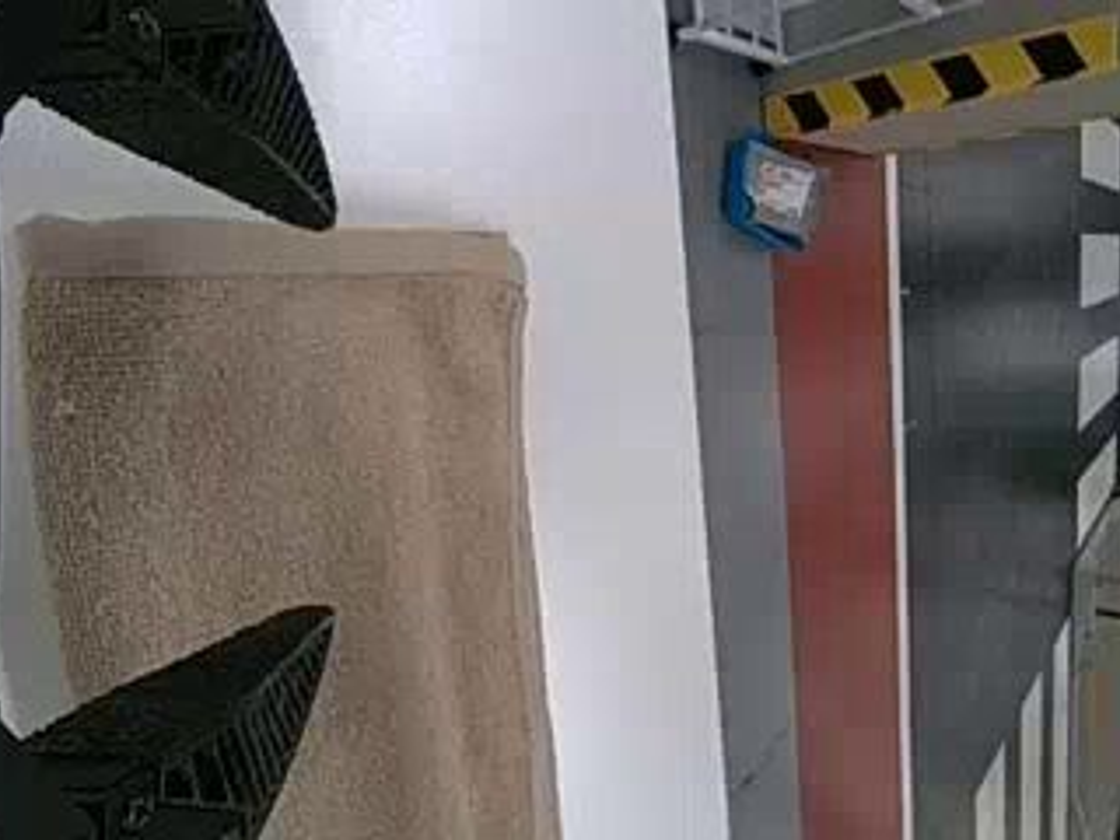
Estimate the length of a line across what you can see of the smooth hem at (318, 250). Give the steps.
Physical size ≈ 15.7 cm
Edge pixels: (22, 246), (515, 254)
Size in pixels = √((515 − 22)² + (254 − 246)²) = 493 px
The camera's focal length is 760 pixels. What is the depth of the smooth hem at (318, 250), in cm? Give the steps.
Depth = focal length × physical size / size in pixels = 760 × 15.7 / 493 = 24.2 cm
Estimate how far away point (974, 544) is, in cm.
374.1
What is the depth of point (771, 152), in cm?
185.9
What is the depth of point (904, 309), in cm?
290.4
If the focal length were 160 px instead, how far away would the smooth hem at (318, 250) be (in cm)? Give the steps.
Depth = focal length × physical size / size in pixels = 160 × 15.7 / 493 = 5.1 cm
